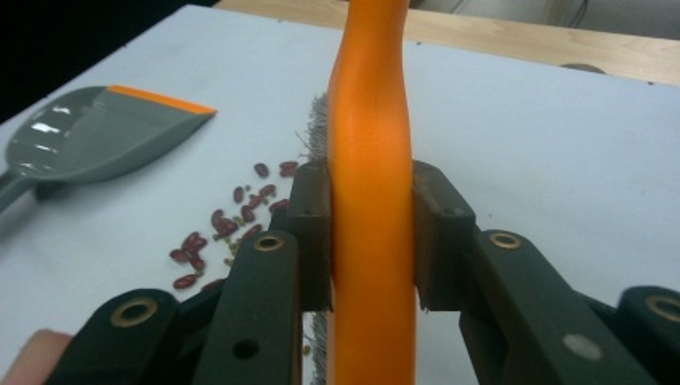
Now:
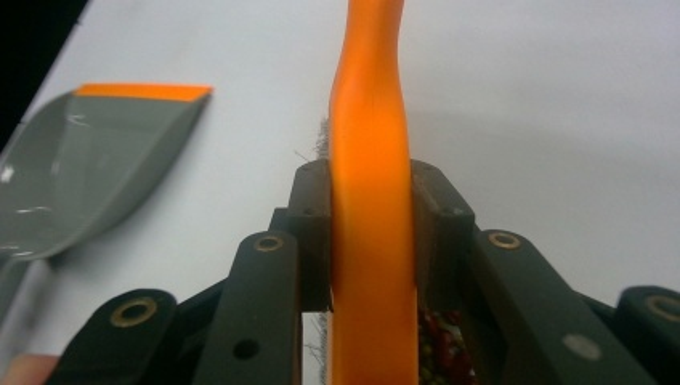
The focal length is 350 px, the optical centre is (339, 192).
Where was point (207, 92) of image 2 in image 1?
[213, 112]
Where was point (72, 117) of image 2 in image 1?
[96, 103]
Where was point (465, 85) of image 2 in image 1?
hidden
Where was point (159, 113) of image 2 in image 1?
[172, 116]
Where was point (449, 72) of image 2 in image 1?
hidden
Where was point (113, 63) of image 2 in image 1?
[143, 77]
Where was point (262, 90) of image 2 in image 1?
[250, 120]
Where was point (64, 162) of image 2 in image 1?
[78, 131]
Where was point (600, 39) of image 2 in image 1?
[441, 138]
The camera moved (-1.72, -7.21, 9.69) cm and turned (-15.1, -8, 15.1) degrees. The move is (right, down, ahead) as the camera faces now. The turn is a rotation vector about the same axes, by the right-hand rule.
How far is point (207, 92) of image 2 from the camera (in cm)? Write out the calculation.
Match in image 1: (213, 112)
Lens distortion: small
Corrected for the turn = (213, 112) rotated by (15.1, 8, -15.1) degrees = (228, 46)
Disparity in y = 46 - 92 = -46 px
Pixels from centre = 46 - 192 = -146 px
Depth = (focal length * move down - pixels from centre * move ahead) / disparity = (350 * (-7.21) - (-146) * 9.69) / (-46) = (-2523.5 - (-1414.74)) / (-46) = -1108.76 / (-46) = 24.1 cm
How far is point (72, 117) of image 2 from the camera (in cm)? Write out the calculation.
Match in image 1: (96, 103)
Lens distortion: small
Corrected for the turn = (96, 103) rotated by (15.1, 8, -15.1) degrees = (121, 73)
Disparity in x = 121 - 72 = 49 px
Pixels from centre = 121 - 339 = -218 px
Depth = (focal length * move right - pixels from centre * move ahead) / disparity = (350 * (-1.72) - (-218) * 9.69) / 49 = (-602 - (-2112.42)) / 49 = 1510.42 / 49 = 30.8 cm
